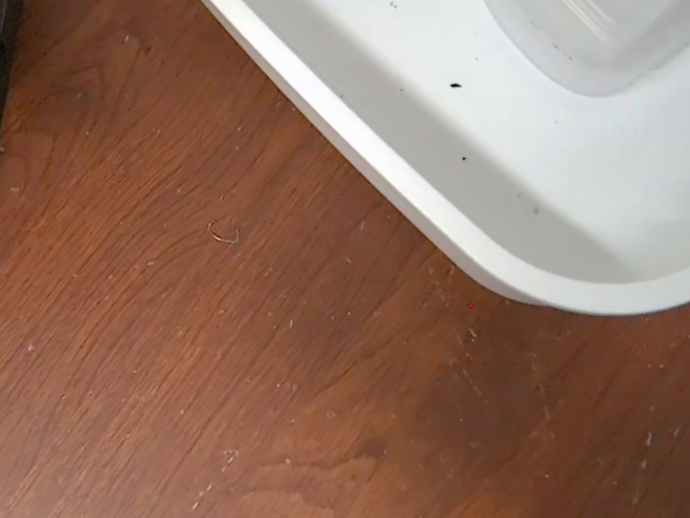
Prompt: Need depth of pixel (21, 306) from the camera. No need to be exact.
Response: 11 in

Prompt: How long would a straight line from pixel (687, 149) to pixel (63, 443) be? No need to be exact.
Response: 10 in

Prompt: 8 in: is pixel (687, 149) farther than that from the camera? Yes or no?
Response: yes

Prompt: Find the real distance, not the image one, between pixel (514, 374) and pixel (592, 41). No need to be exact.
Response: 4 in

Prompt: If I'm looking through this camera, how far away is pixel (35, 247)? No need to be exact.
Response: 11 in

